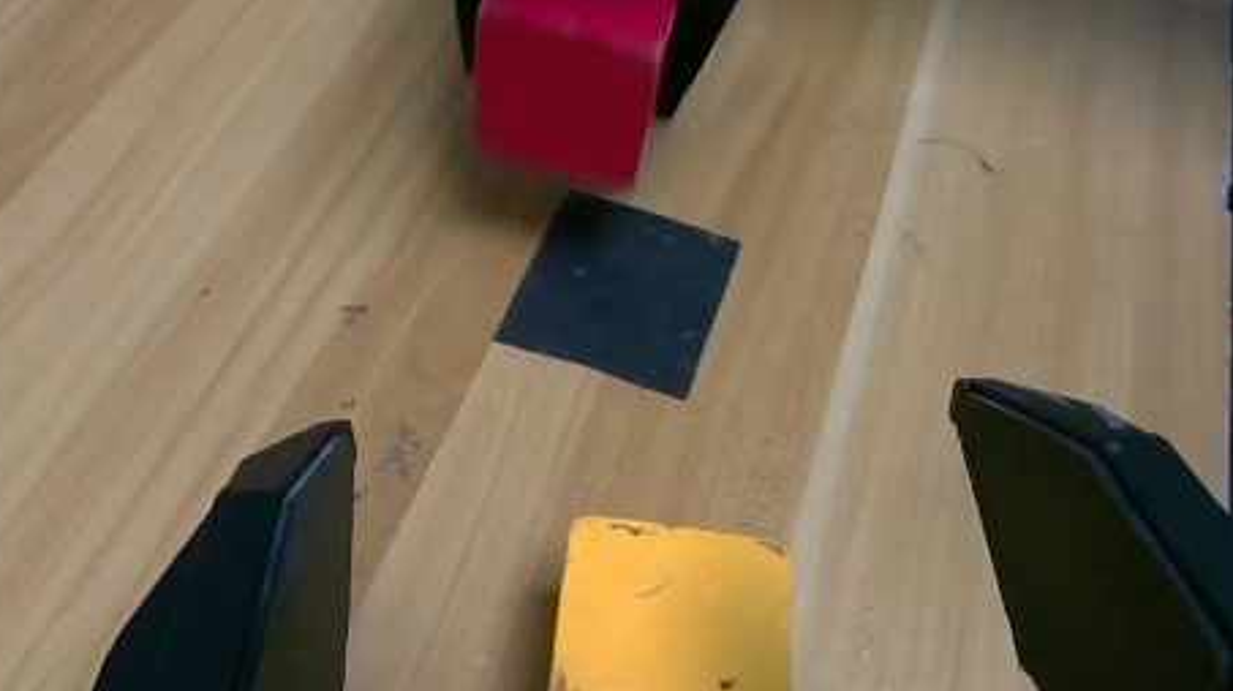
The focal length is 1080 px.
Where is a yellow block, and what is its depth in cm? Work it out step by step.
Pixel: (668, 654)
Edges: (551, 645), (791, 677)
Size in the image = √((791 - 551)² + (677 - 645)²) = 242 px
Physical size ≈ 4.0 cm
Distance = focal length · physical size / size in the image = 1080 · 4.0 / 242 = 17.9 cm
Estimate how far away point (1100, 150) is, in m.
0.304
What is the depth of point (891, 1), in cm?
34.0
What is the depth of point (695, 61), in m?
0.231
